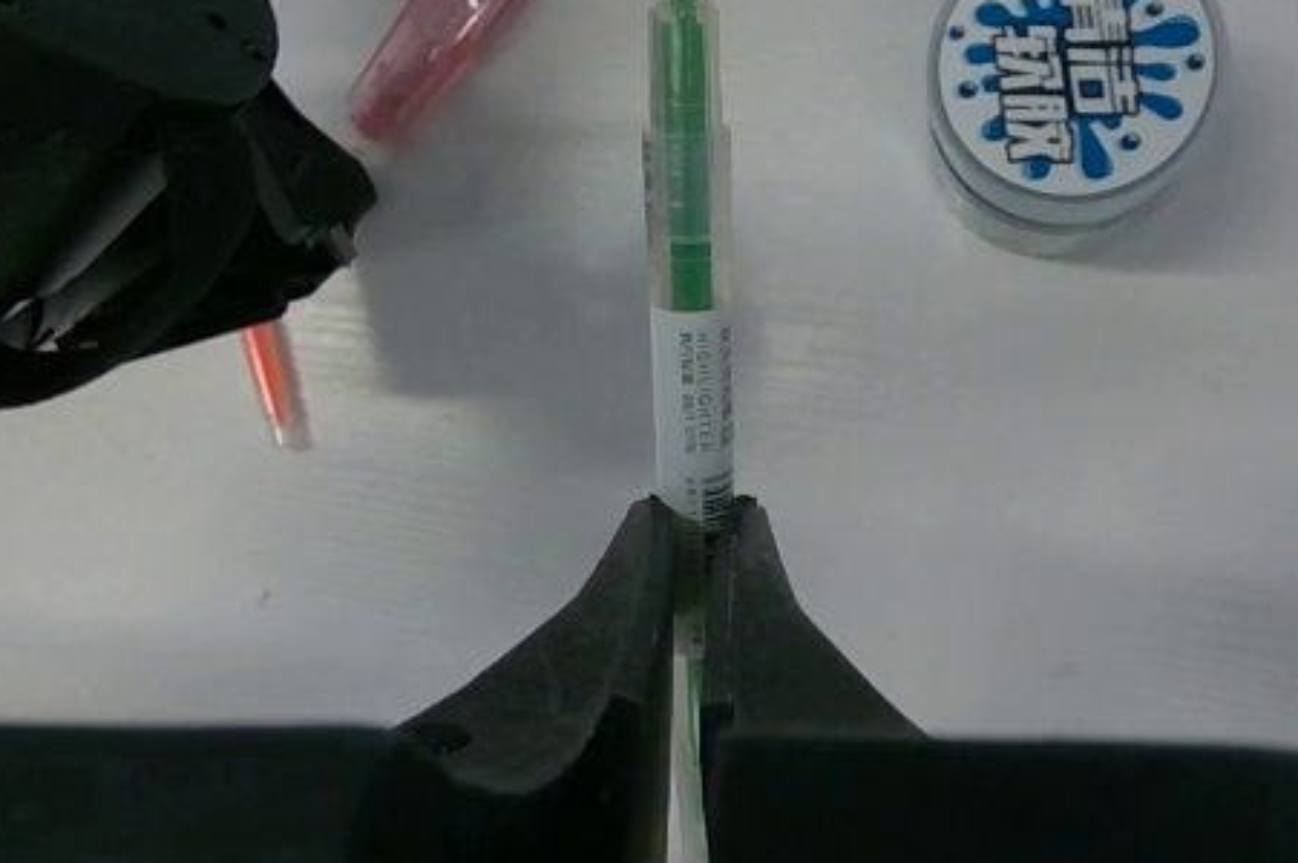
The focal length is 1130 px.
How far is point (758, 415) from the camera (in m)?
0.323
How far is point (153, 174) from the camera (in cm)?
14.8
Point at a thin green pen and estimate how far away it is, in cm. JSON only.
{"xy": [695, 194], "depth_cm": 12.7}
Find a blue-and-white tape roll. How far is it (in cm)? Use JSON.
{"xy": [1072, 81], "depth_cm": 24.3}
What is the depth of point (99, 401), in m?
0.365
